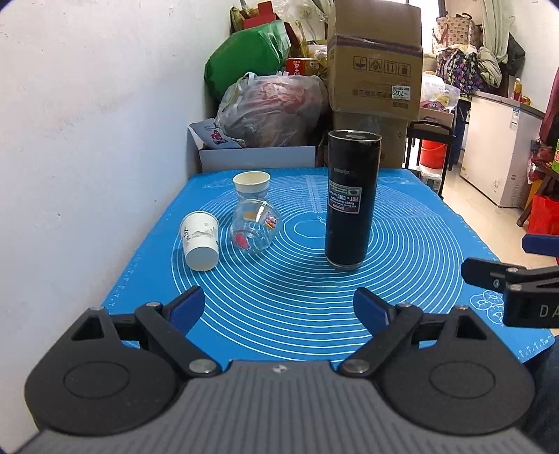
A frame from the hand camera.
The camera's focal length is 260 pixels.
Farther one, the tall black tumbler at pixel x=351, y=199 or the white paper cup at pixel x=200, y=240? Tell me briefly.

The white paper cup.

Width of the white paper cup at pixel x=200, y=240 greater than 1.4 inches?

yes

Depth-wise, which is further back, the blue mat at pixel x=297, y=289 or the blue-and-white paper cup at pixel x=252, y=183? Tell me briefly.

The blue-and-white paper cup is further.

